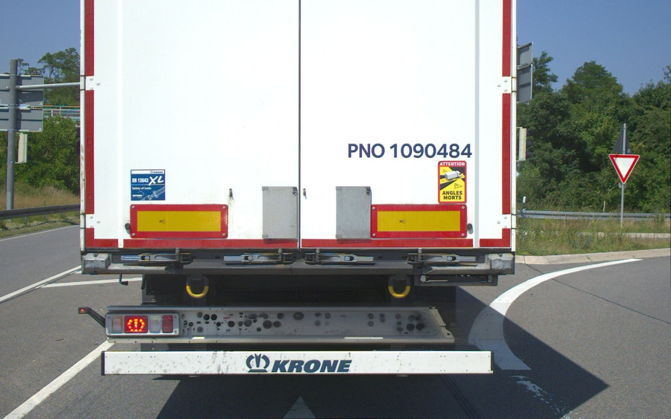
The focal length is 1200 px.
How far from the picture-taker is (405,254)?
697 centimetres

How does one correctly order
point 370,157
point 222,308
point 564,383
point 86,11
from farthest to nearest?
point 564,383 → point 222,308 → point 370,157 → point 86,11

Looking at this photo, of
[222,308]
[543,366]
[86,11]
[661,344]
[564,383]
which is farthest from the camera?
[661,344]

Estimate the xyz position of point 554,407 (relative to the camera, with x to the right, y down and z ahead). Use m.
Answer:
(1.57, 1.43, 8.51)

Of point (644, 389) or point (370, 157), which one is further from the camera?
point (644, 389)

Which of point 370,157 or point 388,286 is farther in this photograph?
point 388,286

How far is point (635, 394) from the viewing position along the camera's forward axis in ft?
29.9

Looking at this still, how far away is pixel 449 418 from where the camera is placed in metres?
7.85

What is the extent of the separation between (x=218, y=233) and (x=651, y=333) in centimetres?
732

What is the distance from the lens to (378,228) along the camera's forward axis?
23.3 ft

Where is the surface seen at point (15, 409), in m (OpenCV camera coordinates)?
(-2.21, 1.41, 8.34)

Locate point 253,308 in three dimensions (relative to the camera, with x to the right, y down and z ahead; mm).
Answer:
(-664, 856, 9945)

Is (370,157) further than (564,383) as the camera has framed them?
No

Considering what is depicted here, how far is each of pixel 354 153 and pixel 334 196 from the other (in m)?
0.43

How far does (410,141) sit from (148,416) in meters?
2.39

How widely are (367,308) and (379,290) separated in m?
0.88

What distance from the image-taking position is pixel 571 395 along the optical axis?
8.98 metres

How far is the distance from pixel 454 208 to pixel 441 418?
4.92 ft

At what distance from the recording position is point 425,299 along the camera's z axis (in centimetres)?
941

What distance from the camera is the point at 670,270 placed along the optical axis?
2377cm

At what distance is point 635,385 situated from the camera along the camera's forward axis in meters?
9.51

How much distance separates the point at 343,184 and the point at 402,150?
0.42 m

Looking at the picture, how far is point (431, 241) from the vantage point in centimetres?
697
